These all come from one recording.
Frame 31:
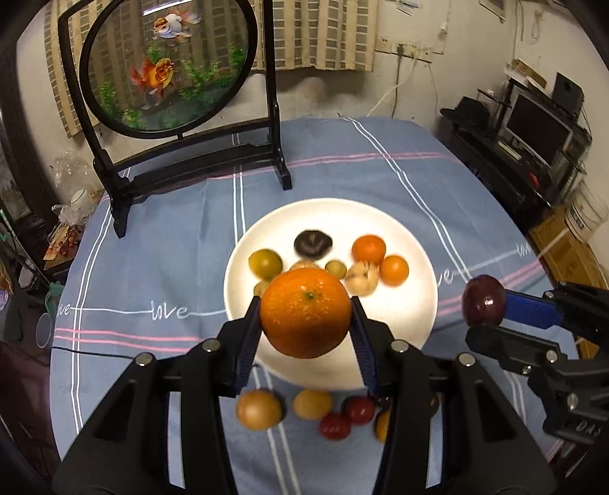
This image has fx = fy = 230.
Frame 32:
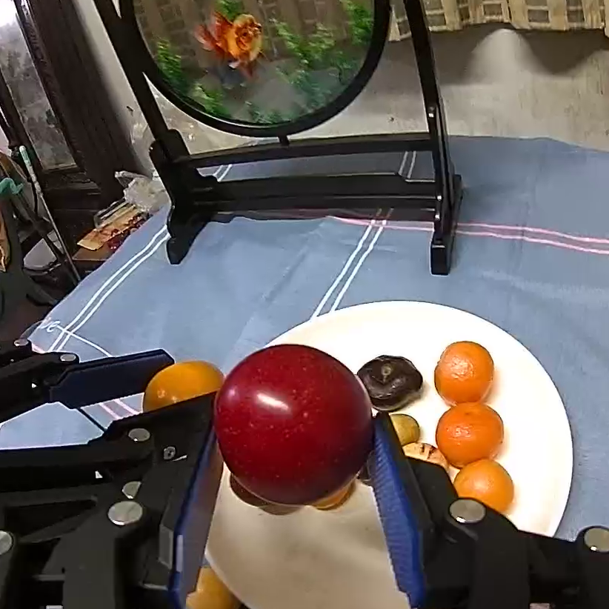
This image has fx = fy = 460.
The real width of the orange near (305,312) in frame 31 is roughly 43mm.
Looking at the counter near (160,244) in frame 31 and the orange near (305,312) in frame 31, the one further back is the counter.
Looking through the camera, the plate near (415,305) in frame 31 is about 257mm away.
